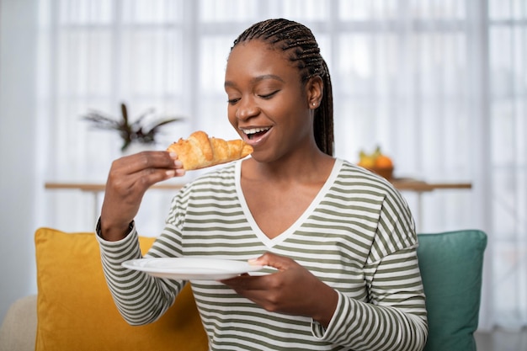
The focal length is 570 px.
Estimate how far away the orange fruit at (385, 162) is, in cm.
346.7
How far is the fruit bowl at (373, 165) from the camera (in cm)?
349.4
